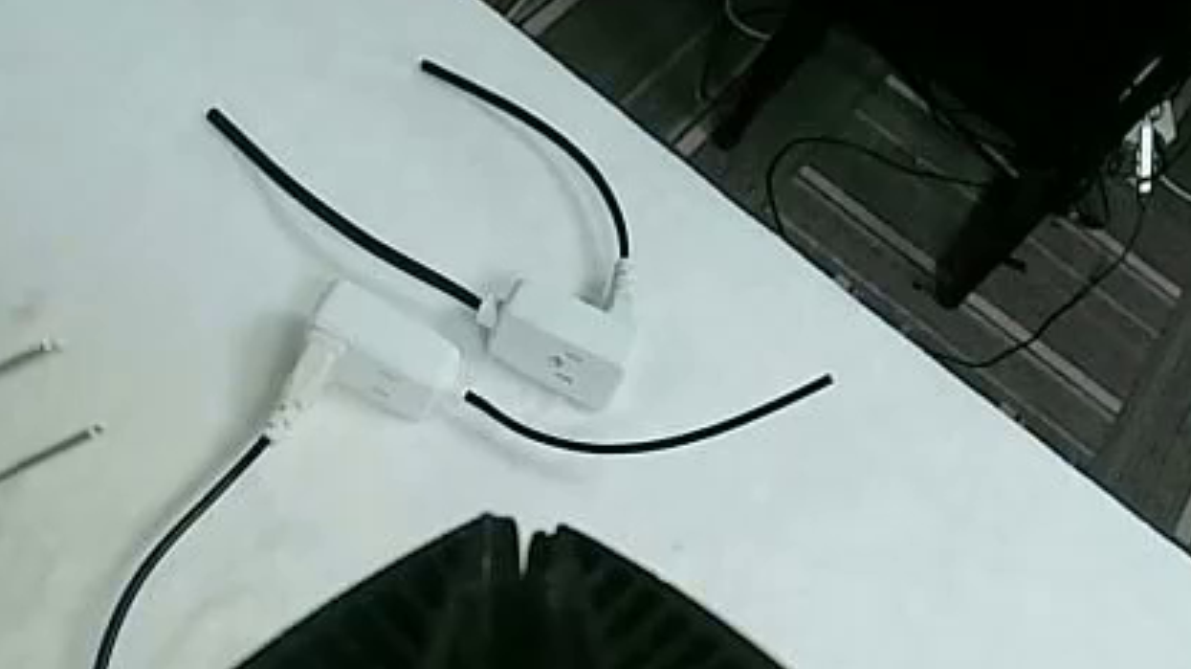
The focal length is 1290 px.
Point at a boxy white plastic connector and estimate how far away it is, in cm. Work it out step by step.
Pixel: (572, 345)
Edge pixels: (493, 356), (631, 329)
Apparent size = √((631 − 493)² + (356 − 329)²) = 141 px
Real size ≈ 5.0 cm
Distance from the camera = focal length × real size / apparent size = 1290 × 5.0 / 141 = 45.7 cm
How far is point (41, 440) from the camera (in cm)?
39.5
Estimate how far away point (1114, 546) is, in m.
0.503
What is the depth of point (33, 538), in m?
0.380
